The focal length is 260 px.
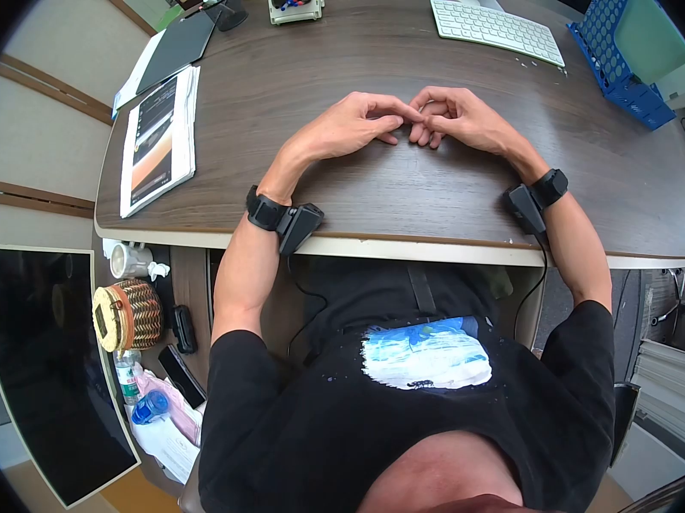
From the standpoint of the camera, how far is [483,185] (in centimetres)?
31.5

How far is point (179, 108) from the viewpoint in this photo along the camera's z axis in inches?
15.53

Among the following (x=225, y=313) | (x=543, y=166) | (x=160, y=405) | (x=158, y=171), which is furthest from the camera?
(x=160, y=405)

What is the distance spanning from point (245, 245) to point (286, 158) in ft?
0.38

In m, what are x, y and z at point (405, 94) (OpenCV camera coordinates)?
(0.098, -0.256, 0.349)

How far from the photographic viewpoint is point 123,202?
41.2 cm

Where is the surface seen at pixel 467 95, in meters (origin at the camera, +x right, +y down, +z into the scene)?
(0.151, -0.198, 0.250)

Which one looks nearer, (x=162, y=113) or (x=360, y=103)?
(x=360, y=103)

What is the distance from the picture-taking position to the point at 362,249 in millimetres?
349

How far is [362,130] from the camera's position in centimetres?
27.3

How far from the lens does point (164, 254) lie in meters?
0.53

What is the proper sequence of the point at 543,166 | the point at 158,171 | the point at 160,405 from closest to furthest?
the point at 543,166 → the point at 158,171 → the point at 160,405

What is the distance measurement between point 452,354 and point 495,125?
0.28m

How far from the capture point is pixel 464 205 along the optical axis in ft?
1.04

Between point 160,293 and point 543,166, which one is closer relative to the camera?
point 543,166

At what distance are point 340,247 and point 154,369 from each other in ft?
2.02

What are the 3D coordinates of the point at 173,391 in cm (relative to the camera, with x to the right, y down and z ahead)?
(-44.5, 35.0, 51.6)

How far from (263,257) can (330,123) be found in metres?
0.18

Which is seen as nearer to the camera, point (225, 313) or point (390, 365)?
point (390, 365)

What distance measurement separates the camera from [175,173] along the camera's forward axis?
0.38 m

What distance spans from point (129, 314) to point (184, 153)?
0.35m

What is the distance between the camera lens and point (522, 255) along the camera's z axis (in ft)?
1.01

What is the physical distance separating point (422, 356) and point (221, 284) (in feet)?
0.90
